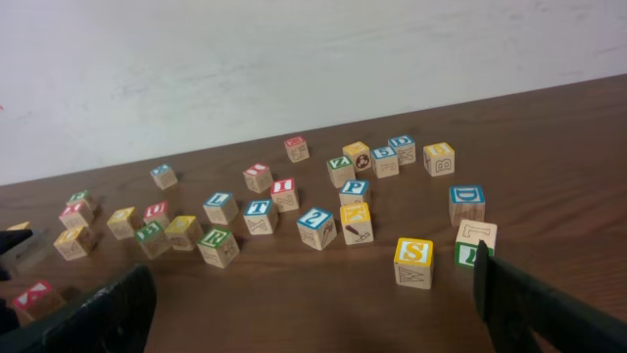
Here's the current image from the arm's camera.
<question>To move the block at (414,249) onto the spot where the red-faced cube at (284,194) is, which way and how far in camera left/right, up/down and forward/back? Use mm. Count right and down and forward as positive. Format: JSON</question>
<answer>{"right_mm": -124, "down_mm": -41, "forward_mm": 124}</answer>
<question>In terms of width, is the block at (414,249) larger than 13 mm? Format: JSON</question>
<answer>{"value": true}</answer>
